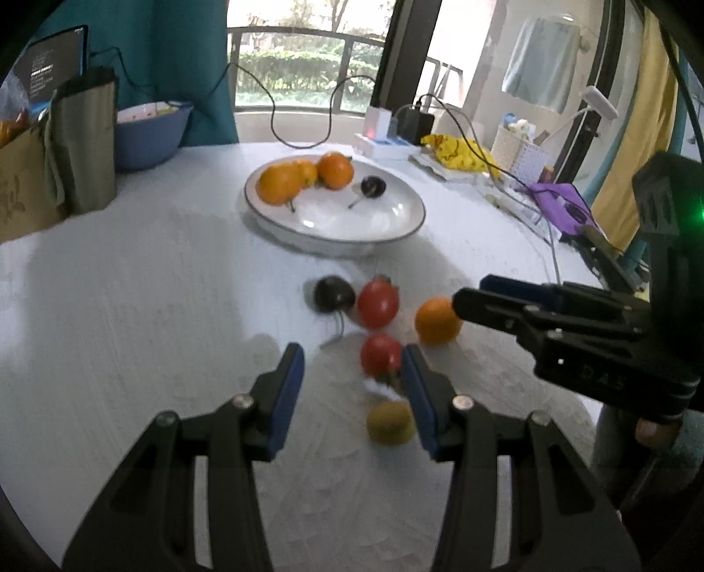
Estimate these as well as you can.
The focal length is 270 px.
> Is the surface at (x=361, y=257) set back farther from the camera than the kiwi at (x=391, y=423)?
Yes.
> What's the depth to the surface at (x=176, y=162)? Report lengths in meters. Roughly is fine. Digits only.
0.30
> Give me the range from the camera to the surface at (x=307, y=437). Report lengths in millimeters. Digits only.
123
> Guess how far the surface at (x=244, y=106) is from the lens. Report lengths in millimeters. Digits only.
1454
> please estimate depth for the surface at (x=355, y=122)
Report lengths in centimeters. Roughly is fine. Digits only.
172
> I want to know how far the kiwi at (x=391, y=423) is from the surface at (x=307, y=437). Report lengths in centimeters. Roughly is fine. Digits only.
4
